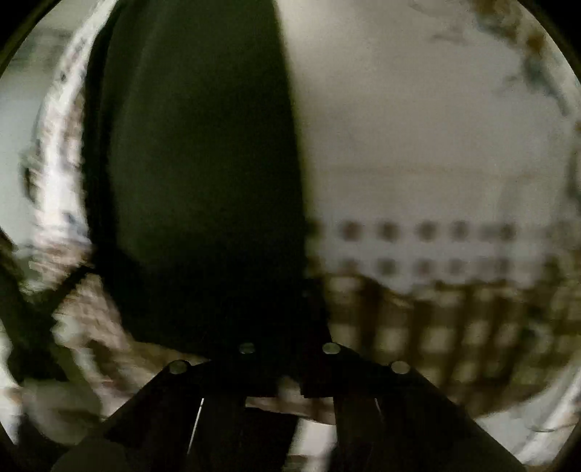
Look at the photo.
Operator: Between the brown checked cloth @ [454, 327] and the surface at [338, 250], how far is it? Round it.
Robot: ~0.09 m
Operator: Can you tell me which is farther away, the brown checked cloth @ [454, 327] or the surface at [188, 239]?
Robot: the surface at [188, 239]
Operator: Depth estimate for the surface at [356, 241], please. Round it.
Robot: ~0.12 m
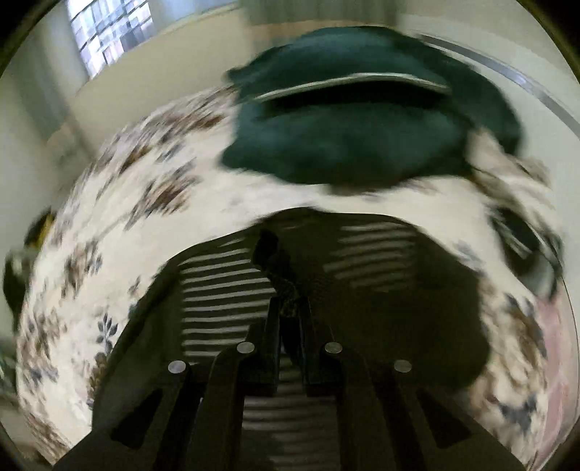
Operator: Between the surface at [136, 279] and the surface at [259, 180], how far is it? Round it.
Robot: ~0.17 m
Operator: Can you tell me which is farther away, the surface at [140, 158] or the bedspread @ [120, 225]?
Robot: the surface at [140, 158]
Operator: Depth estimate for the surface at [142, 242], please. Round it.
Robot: ~0.21 m
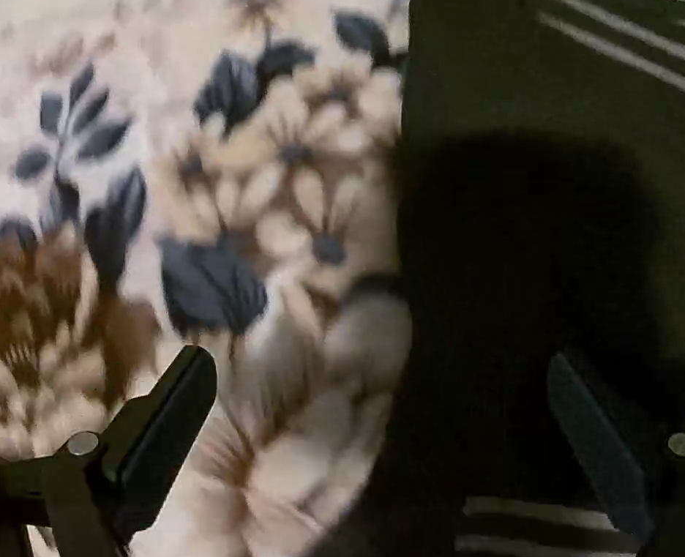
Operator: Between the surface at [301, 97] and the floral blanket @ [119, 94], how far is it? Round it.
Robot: ~0.09 m
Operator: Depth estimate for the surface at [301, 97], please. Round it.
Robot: ~0.17 m
